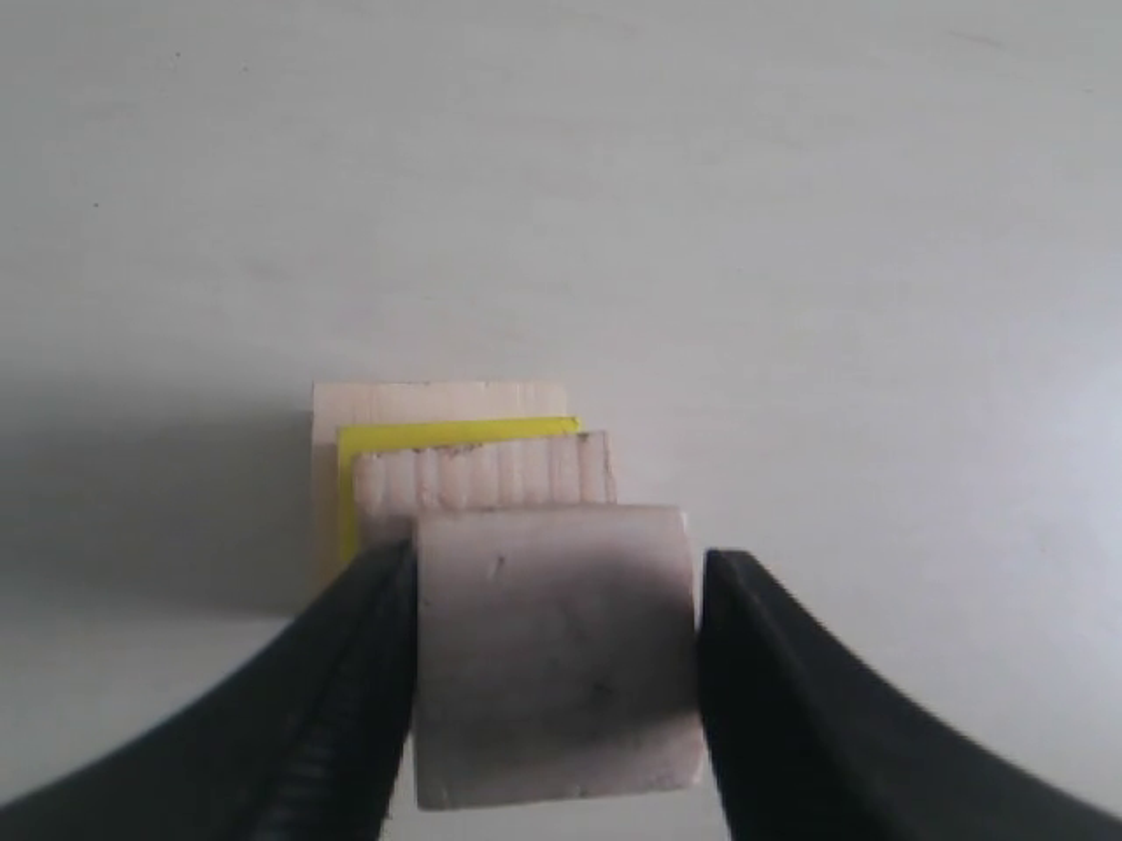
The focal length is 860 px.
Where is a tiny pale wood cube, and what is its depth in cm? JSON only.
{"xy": [579, 631], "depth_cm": 9.1}
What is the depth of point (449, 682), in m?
0.081
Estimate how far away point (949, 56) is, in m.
0.434
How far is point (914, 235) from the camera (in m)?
0.414
